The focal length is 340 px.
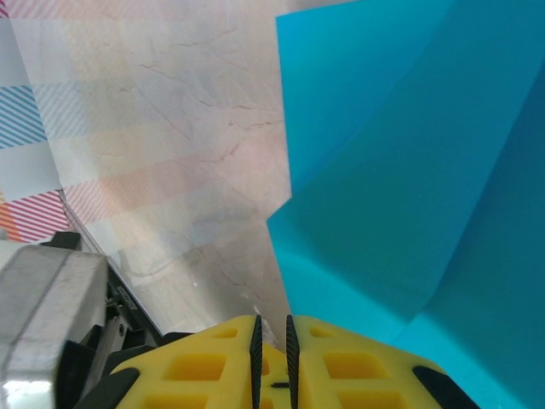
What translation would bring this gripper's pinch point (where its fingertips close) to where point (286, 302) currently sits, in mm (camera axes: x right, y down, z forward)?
(6, 7, 52)

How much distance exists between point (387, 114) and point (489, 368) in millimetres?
69

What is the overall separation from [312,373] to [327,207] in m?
0.057

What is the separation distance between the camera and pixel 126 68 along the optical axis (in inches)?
7.65

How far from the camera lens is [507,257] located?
2.86 inches

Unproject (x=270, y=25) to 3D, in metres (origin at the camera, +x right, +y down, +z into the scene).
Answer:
(0.001, -0.056, 0.102)

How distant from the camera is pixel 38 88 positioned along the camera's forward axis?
41.9cm

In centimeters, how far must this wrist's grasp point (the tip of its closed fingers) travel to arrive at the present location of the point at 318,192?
4.5

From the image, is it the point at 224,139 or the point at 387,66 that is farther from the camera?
the point at 224,139

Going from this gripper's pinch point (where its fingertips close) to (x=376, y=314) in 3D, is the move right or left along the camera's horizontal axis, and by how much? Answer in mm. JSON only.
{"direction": "right", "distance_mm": 33}

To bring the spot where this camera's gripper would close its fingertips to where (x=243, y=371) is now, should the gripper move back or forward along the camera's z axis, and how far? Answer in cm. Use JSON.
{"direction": "back", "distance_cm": 3.0}

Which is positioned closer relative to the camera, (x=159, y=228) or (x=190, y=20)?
(x=190, y=20)

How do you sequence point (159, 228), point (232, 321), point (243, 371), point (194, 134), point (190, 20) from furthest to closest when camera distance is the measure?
point (159, 228)
point (194, 134)
point (190, 20)
point (232, 321)
point (243, 371)

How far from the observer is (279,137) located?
4.53 inches

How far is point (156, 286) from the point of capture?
0.297 meters

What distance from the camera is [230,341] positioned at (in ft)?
0.242

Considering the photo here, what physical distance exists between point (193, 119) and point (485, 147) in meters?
0.121

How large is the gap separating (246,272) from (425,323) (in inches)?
3.50

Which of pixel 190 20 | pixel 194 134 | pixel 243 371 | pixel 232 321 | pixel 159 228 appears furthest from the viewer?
pixel 159 228

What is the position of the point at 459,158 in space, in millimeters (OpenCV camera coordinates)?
(43, -11, 74)

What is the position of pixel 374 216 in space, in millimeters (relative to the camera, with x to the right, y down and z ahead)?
(30, 3, 96)

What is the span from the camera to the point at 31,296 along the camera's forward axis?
3.28 inches

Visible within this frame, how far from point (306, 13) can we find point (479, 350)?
99 mm

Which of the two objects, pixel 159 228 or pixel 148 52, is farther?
pixel 159 228

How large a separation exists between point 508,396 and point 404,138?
69mm

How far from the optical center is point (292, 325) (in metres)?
0.082

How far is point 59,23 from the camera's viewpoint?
0.267m
